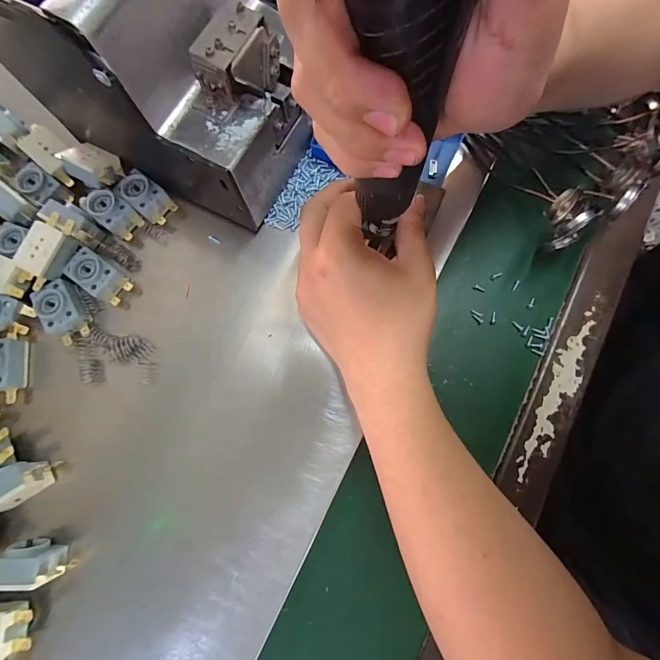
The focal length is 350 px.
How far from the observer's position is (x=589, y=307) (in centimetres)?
28.6

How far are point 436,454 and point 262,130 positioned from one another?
22.3 cm

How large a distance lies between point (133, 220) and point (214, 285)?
82 mm

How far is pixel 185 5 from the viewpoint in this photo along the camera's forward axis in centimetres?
19.8

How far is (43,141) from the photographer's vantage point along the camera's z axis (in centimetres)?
29.1

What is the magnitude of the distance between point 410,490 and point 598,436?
0.663ft

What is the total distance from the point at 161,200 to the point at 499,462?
0.335m

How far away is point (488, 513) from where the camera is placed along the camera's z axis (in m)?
0.202

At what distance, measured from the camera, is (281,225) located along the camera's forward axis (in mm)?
291

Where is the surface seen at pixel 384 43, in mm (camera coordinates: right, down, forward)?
(17, -89, 108)

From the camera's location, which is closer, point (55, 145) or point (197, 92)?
point (197, 92)

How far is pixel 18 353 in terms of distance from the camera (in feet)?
0.867

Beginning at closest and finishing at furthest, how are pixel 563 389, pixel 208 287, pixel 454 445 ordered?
pixel 454 445
pixel 563 389
pixel 208 287

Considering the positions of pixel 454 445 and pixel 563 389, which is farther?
pixel 563 389

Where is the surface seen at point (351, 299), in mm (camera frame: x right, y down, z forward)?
(13, -18, 203)

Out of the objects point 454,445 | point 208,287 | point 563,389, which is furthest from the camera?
point 208,287

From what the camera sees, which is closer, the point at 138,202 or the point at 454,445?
the point at 454,445

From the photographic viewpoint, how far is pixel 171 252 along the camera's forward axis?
301 millimetres

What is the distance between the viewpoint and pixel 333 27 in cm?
9.7

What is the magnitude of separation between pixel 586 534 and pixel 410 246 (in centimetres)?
24.4

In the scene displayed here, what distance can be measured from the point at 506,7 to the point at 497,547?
231mm

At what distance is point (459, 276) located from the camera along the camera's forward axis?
29.7 centimetres

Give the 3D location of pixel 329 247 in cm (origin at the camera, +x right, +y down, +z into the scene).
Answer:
(0.0, -4.7, 20.1)
